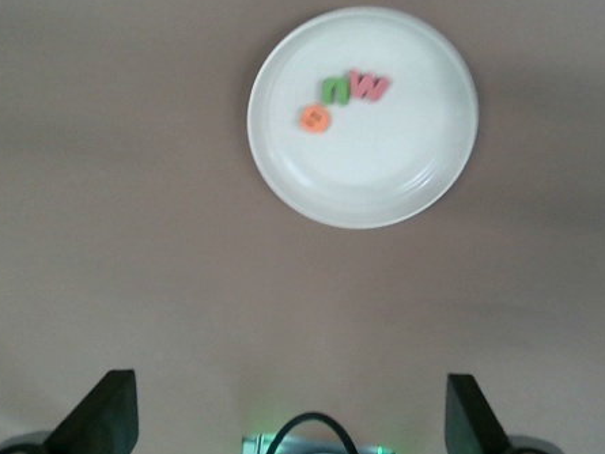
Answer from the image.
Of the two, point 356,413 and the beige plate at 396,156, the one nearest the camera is the beige plate at 396,156.
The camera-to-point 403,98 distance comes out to 18 inches.
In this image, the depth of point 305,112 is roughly 18 inches.
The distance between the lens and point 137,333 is 24 inches.
